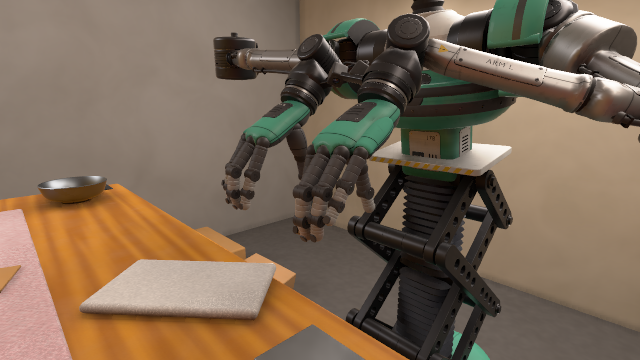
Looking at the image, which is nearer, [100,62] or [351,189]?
[351,189]

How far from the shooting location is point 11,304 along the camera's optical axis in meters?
0.428

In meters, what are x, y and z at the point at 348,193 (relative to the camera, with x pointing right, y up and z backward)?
(0.028, -0.013, -0.334)

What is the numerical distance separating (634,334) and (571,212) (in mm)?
583

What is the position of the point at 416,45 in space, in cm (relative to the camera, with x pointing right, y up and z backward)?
(10.9, 15.2, -38.6)

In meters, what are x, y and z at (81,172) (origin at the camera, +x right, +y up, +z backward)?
(-1.371, 0.043, -1.960)

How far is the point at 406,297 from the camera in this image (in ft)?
3.042

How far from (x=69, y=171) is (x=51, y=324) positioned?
74.78 inches

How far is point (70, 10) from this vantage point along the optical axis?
1.813 meters

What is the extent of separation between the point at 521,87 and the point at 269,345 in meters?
0.392

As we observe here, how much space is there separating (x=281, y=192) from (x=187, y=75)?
1.213 metres

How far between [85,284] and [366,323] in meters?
0.633

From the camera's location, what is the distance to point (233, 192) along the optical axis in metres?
0.456

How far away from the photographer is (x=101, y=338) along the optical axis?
0.372 m

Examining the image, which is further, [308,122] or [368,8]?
[308,122]

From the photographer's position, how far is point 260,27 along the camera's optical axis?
2.606 metres

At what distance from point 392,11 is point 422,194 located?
5.878ft

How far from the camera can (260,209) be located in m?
2.874

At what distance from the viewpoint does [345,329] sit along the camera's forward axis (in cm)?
38.7

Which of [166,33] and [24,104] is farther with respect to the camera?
[166,33]

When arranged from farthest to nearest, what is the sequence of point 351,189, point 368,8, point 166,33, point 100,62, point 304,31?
point 304,31, point 368,8, point 166,33, point 100,62, point 351,189

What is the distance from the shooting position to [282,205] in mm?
3033

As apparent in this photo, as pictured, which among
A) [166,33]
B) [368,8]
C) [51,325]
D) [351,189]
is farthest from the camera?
[368,8]
